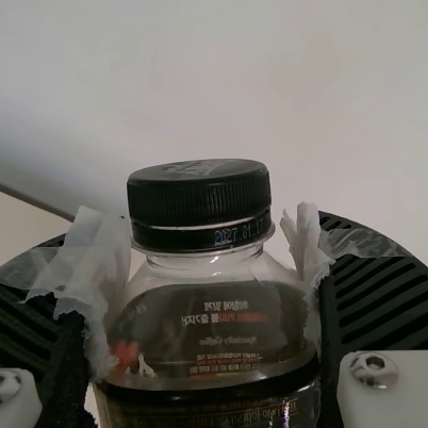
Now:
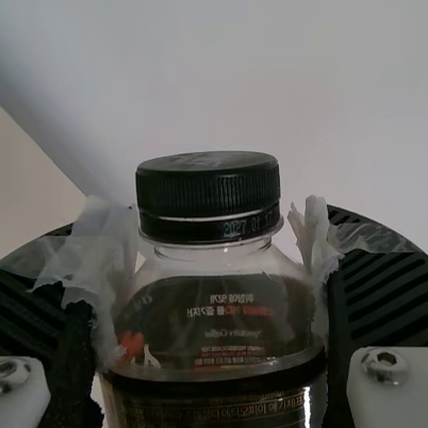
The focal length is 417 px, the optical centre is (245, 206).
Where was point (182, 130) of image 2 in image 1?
[190, 136]
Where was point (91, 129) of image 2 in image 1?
[107, 167]
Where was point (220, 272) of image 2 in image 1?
moved
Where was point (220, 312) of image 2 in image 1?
moved
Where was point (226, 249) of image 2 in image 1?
moved
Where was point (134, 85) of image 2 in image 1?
[121, 110]
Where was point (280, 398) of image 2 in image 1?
moved
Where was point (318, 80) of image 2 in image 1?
[303, 25]
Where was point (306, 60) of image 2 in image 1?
[277, 9]
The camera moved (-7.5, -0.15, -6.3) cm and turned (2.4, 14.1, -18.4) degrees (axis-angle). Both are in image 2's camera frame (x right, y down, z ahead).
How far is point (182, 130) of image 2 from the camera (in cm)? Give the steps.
Match in image 1: (190, 136)
Lens distortion: small
Corrected for the turn = (190, 136) rotated by (-2.4, -14.1, 18.4) degrees = (107, 119)
Disparity in x = 107 - 182 = -75 px
Pixels from centre = 107 - 245 = -138 px
Depth = (focal length · move right - pixels from centre · move ahead) / disparity = (417 · (-7.5) - (-138) · (-6.3)) / (-75) = (-3127.5 - 869.4) / (-75) = -3996.9 / (-75) = 53.3 cm
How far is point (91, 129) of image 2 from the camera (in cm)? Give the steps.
Match in image 1: (107, 167)
Lens distortion: small
Corrected for the turn = (107, 167) rotated by (-2.4, -14.1, 18.4) degrees = (3, 117)
Disparity in x = 3 - 91 = -88 px
Pixels from centre = 3 - 245 = -242 px
Depth = (focal length · move right - pixels from centre · move ahead) / disparity = (417 · (-7.5) - (-242) · (-6.3)) / (-88) = (-3127.5 - 1524.6) / (-88) = -4652.1 / (-88) = 52.9 cm
